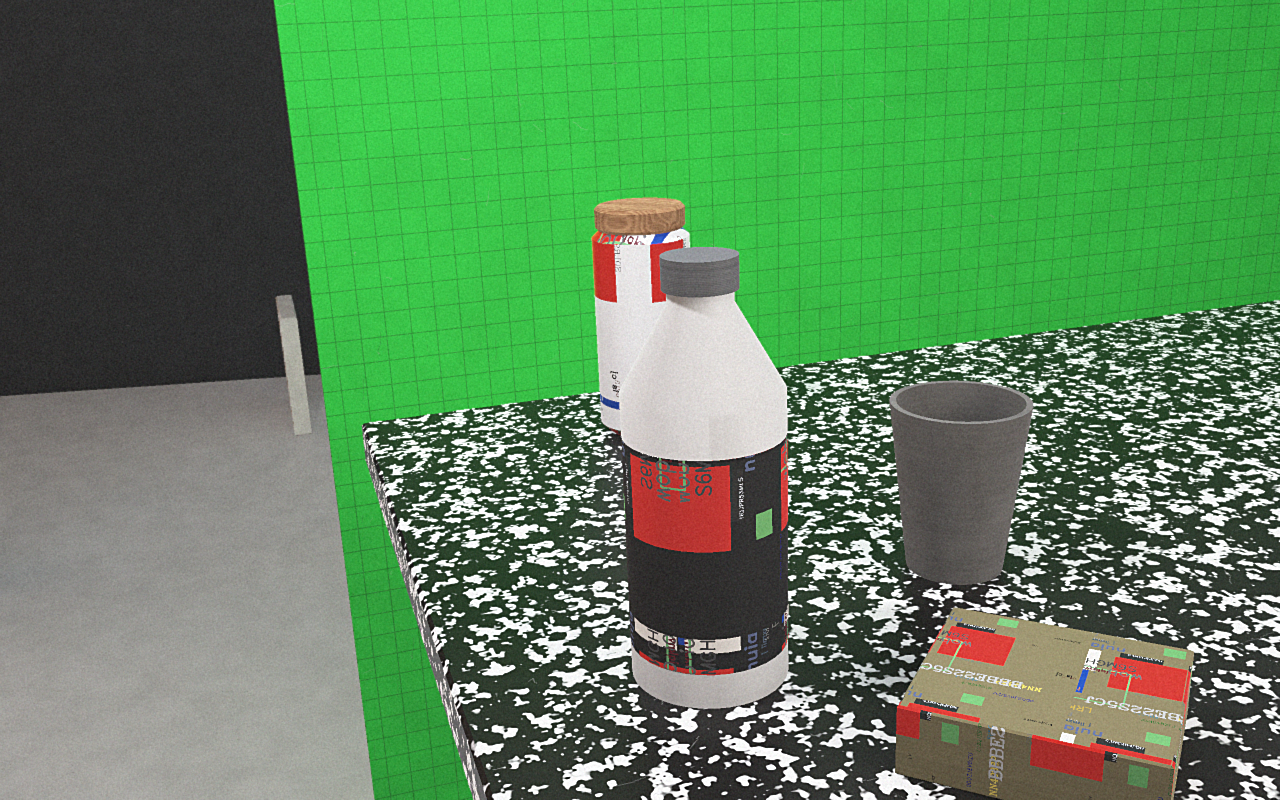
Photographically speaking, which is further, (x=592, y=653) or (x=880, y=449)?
(x=880, y=449)

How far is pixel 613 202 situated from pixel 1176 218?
0.908 metres

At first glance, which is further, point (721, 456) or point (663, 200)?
point (663, 200)

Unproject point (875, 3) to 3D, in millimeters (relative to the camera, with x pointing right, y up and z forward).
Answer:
(237, 398, 1229)

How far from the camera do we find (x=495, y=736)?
0.470 meters

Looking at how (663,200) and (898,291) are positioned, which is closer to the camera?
(663,200)

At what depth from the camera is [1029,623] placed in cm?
48.0

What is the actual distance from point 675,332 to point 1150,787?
221mm

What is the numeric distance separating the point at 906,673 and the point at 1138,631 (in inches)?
4.29

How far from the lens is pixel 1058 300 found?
1398mm

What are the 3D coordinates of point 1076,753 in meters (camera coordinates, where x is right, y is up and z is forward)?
(0.143, -0.116, 0.402)

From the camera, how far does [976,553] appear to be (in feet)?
1.864

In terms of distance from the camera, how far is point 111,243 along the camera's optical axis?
318.8cm

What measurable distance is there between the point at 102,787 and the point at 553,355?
0.878 metres

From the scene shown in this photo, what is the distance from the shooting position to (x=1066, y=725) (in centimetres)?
41.3

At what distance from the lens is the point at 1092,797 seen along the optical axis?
1.326 ft

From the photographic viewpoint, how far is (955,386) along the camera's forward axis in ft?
1.965
